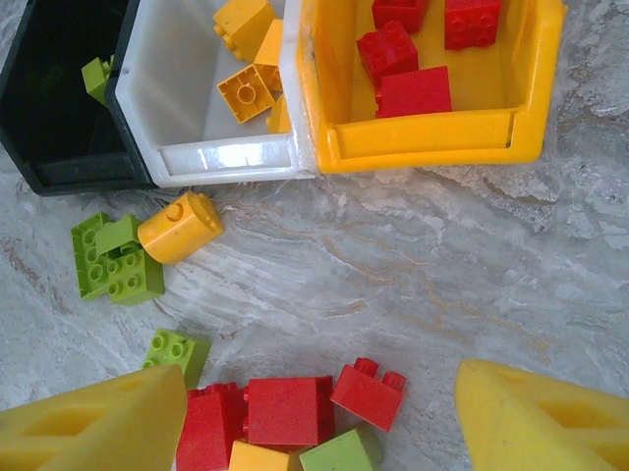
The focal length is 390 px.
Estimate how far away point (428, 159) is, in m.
0.210
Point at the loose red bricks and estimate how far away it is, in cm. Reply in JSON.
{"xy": [280, 406], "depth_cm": 19.6}
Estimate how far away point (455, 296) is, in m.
0.215
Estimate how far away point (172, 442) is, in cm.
8.6
